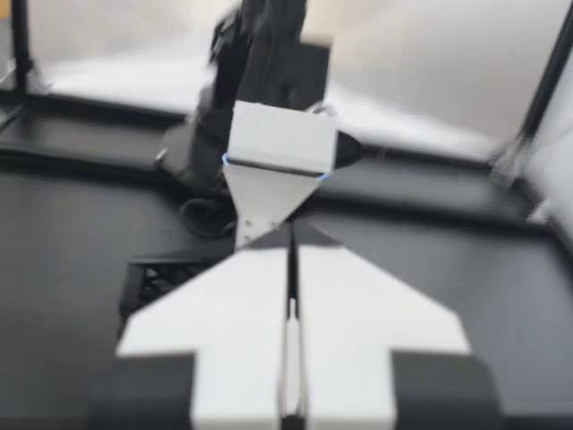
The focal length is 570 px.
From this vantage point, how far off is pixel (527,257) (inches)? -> 24.0
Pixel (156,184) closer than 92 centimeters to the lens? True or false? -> True.
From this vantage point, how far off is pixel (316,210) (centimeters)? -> 61.8
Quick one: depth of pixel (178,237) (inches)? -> 20.9
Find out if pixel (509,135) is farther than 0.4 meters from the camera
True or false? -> True.
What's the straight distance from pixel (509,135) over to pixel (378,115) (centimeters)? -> 17.7
